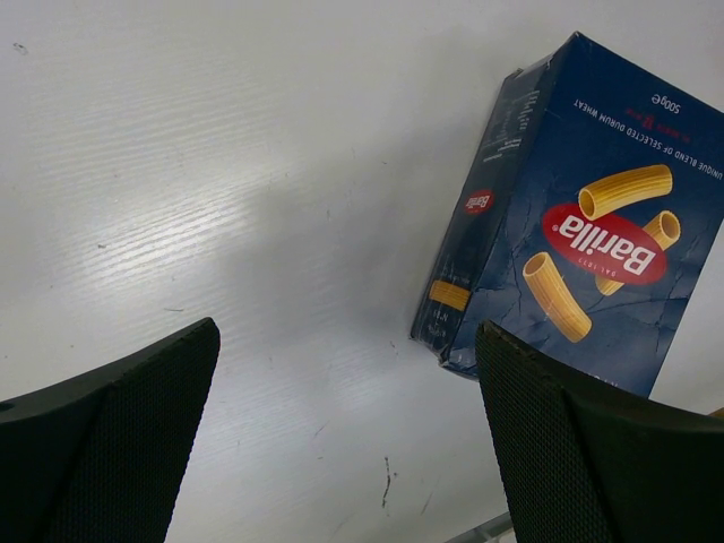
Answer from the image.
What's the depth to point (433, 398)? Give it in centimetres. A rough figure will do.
33
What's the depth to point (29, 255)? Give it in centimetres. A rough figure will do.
26
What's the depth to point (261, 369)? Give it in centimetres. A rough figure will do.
30
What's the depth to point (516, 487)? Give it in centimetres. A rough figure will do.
11
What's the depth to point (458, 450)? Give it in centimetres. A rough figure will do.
34
